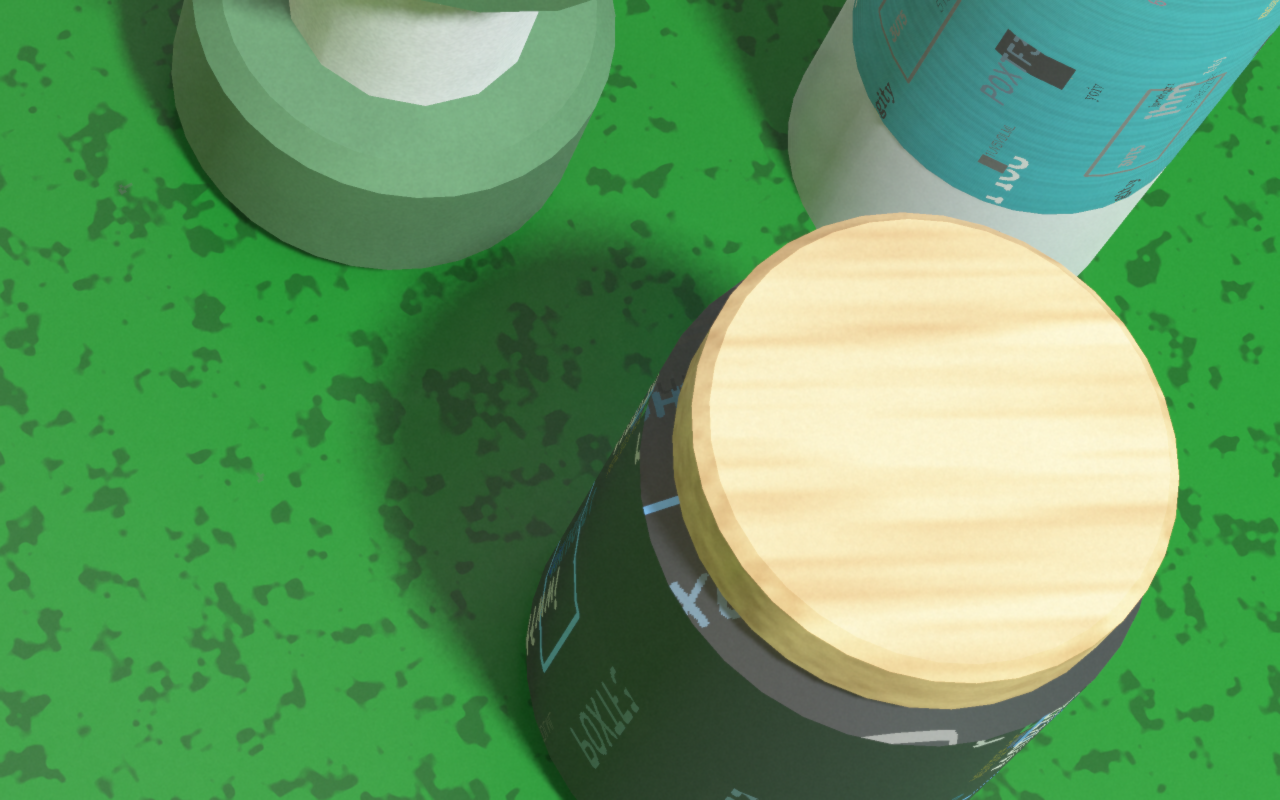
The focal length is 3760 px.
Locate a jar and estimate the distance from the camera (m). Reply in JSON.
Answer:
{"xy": [858, 529], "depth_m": 0.510}

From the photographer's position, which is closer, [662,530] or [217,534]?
[662,530]

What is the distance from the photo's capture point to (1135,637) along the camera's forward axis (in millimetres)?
631

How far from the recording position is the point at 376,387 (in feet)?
2.02

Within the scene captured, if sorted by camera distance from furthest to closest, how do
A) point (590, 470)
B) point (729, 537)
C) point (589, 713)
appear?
point (590, 470) > point (589, 713) > point (729, 537)

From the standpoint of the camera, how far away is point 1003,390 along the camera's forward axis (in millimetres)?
523

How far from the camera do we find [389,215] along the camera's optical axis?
1.978 feet

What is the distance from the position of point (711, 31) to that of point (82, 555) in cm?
14.9

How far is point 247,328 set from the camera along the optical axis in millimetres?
615

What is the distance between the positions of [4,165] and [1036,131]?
0.553 ft

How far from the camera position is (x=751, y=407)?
0.51 m

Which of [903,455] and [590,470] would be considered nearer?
[903,455]

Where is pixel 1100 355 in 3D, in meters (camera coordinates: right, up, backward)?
(0.065, 0.006, -0.529)

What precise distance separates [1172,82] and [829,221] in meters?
0.09

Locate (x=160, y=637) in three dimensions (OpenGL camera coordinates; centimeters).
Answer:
(-7.5, -3.7, -59.1)

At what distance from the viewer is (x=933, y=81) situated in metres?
0.59

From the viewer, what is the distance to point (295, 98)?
0.59 meters
